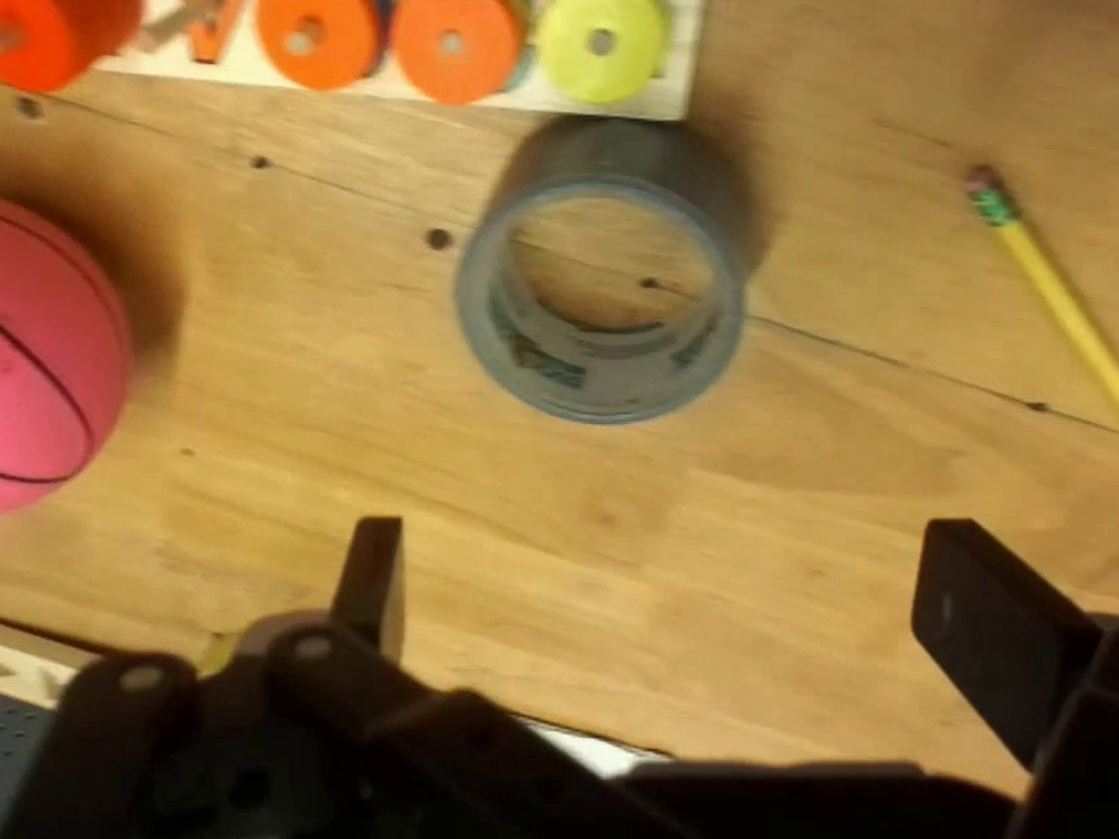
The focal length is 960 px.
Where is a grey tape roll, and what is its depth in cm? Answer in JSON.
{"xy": [598, 374], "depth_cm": 33.7}
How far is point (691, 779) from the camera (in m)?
0.097
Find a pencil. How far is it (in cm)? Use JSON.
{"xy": [988, 197], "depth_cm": 29.1}
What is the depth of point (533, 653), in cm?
49.6
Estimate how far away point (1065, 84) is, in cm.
27.2
